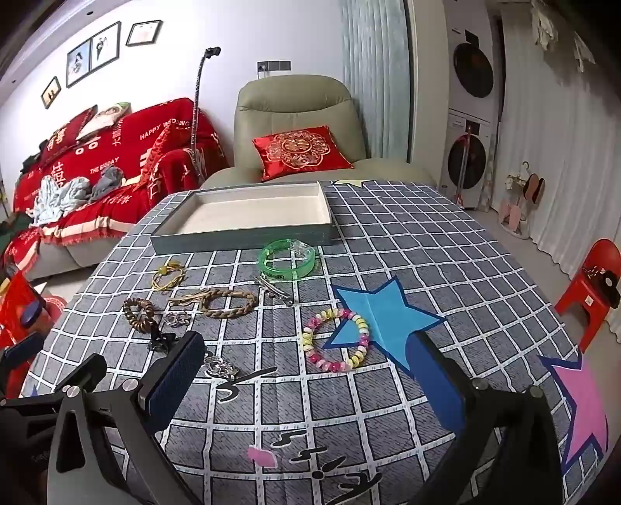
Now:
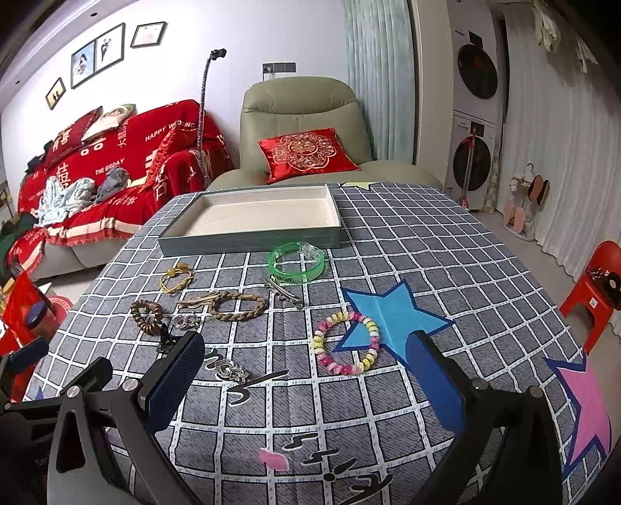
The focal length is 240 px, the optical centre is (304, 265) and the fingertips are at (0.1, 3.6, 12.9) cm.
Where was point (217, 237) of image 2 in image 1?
[208, 234]
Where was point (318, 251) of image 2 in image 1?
[309, 248]
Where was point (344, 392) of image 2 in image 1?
[332, 389]
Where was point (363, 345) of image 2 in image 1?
[352, 342]
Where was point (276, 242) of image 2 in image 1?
[267, 239]
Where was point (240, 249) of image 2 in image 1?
[231, 247]
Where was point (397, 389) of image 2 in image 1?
[387, 387]
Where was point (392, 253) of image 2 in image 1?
[384, 250]
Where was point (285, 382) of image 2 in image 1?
[273, 379]
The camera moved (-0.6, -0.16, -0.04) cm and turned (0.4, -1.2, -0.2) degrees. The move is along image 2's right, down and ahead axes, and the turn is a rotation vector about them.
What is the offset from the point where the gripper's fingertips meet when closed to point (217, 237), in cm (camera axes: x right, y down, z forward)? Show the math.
In image 1: (208, 234)
Lens distortion: small
Without the rotation = (208, 234) rotated by (-0.4, 1.2, 0.2) degrees = (214, 236)
Shift in x = 214 − 217 = -3 px, too small to triangulate
Depth ≈ 32.7 cm
Right of the camera ≈ -12.5 cm
Down from the camera ≈ -4.0 cm
From the fingertips = (right, down, depth) − fingertips = (-12.5, -4.0, 32.7) − (0.1, 3.6, 12.9) = (-12.6, -7.6, 19.8) cm
Between the fingers? no
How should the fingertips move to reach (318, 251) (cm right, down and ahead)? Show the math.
In image 1: (309, 248)
Lens distortion: small
Without the rotation = (309, 248) rotated by (-0.4, 1.2, 0.2) degrees = (314, 250)
Shift in x = 314 − 318 = -4 px, too small to triangulate
Depth ≈ 31.7 cm
Right of the camera ≈ 2.0 cm
Down from the camera ≈ -1.9 cm
From the fingertips = (right, down, depth) − fingertips = (2.0, -1.9, 31.7) − (0.1, 3.6, 12.9) = (1.9, -5.5, 18.8) cm
Between the fingers? no
